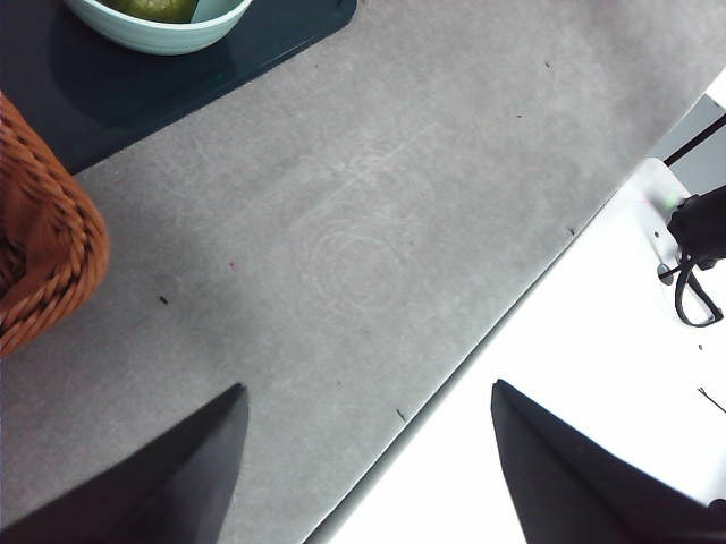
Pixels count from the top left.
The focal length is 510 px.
Prompt: How far from point (457, 516) is the bowl located at (163, 39)?
Response: Approx. 13.1 inches.

Prompt: Which one's nearer, point (565, 73) or point (439, 275)?
Response: Point (439, 275).

Prompt: What's the camera-distance offset of point (495, 315) beyond point (8, 466)?
Response: Approx. 5.3 inches.

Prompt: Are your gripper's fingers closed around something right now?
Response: No, there is nothing held between my gripper fingers.

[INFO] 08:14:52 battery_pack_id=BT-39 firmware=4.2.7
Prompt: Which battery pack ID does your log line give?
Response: The log line gives the battery pack ID as BT-39.

Prompt: need distance point (495, 315) to point (439, 275)
Response: Approx. 2.1 inches.

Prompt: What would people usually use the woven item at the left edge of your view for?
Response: Holding or carrying things

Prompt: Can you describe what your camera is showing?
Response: My two dark gripper fingers are over a mostly bare grey surface, with part of a brown woven basket at the left, a pale blue-green bowl holding something green on a dark tray at the top, and a white area with a black strap-like item at the right.

